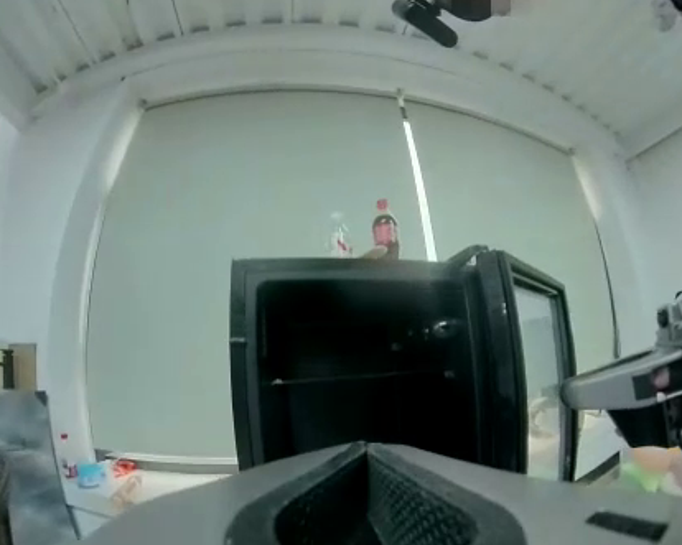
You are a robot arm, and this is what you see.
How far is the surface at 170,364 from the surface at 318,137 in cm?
142

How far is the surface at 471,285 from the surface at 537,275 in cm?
17

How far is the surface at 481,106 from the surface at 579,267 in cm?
146

